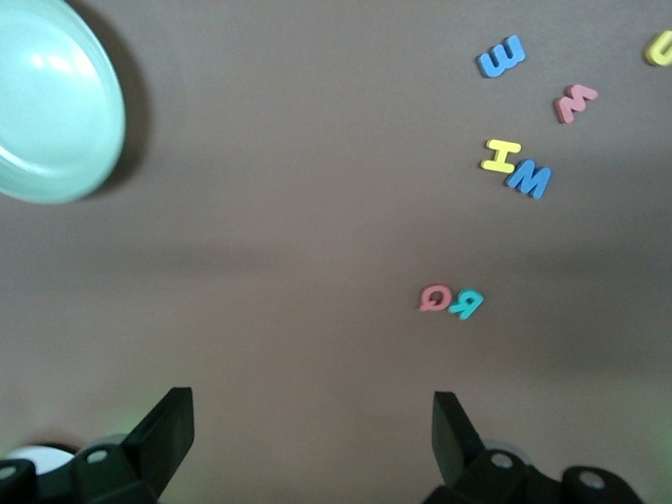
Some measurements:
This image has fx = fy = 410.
(1) Vertically, in the tool's frame, how far is it from the tool tip's line to the blue letter at pixel (528, 179) in inches? Roughly is fine. Tell me briefly.
Solution: 5 inches up in the wrist view.
(2) Would the gripper still be short of the mint green plate at pixel (61, 102) after advancing 15 inches in the direction it points?
Solution: no
(3) Determine the left-right offset of the blue letter at pixel (528, 179) from the fingertips. (in inches) Roughly is fine. Tell me briefly.
Solution: 8 inches to the right or so.
(4) Where is the mint green plate at pixel (61, 102) left-right relative to the gripper fingers, and how far in inches? Roughly is fine. Tell me briefly.
Solution: Maybe 10 inches to the left.
(5) What distance along the pointing axis separates the jaws from the blue letter at pixel (528, 179) in inches? Roughly is fine. Tell me briefly.
Solution: Roughly 10 inches.
